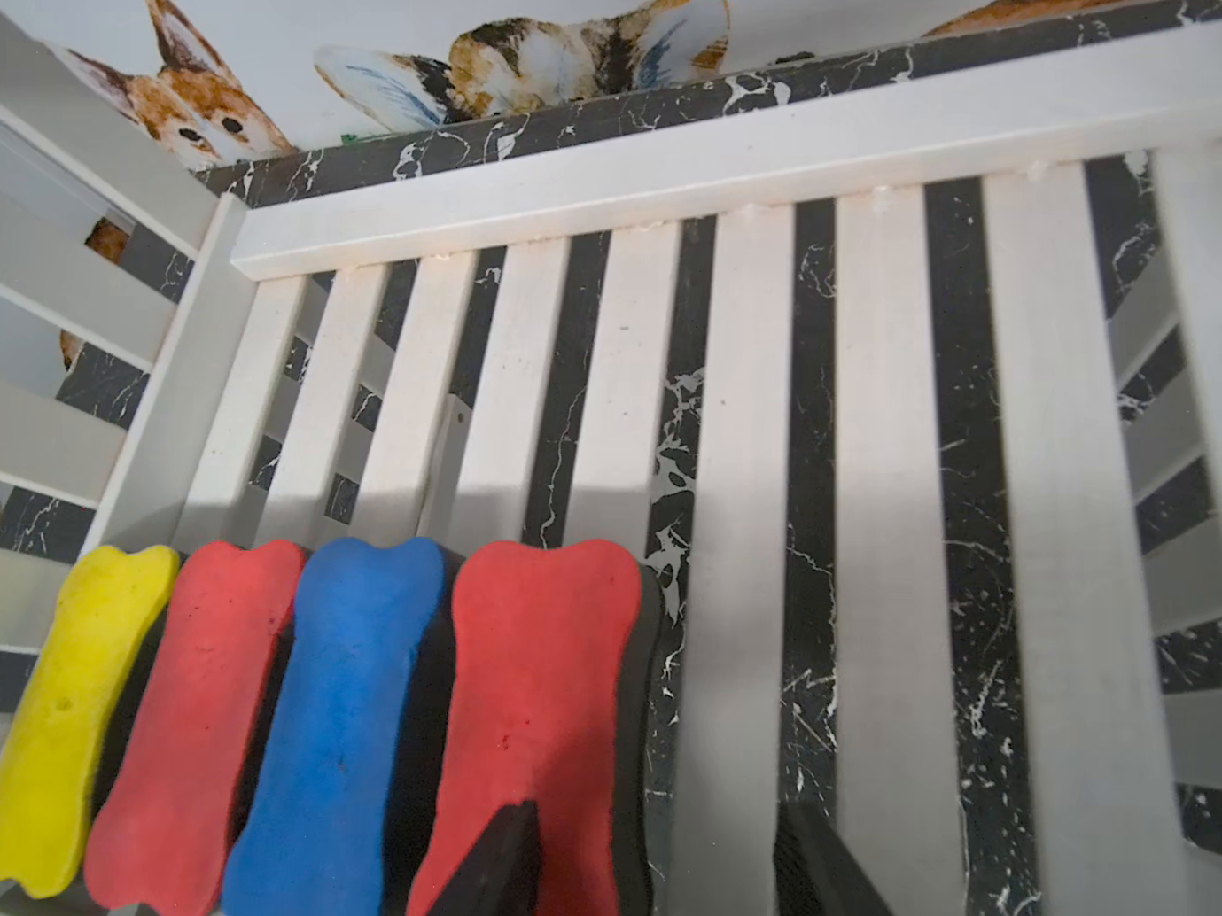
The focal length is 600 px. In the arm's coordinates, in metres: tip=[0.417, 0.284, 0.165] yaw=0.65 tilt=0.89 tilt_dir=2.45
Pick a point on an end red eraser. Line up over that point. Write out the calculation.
End red eraser: pixel (546, 692)
Spot straight below the gripper: (689, 824)
Offset right in the picture: about -0.018 m
Offset up in the picture: about 0.020 m
Picture right, in the arm's axes = (cos(yaw), sin(yaw)) = (cos(0.65), sin(0.65)) = (0.796, 0.605)
Picture up, in the arm's axes = (-sin(yaw), cos(yaw)) = (-0.605, 0.796)
Move = offset right * picture right + offset up * picture up = -0.018 * (0.796, 0.605) + 0.020 * (-0.605, 0.796) = (-0.026, 0.005) m
New position = tip + move = (0.417, 0.284) + (-0.026, 0.005) = (0.391, 0.289) m
Distance to move = sqrt((-0.026)^2 + 0.005^2) = 0.026 m
Lined up before moving (within 0.02 m)? 0.026 >= 0.02, so no
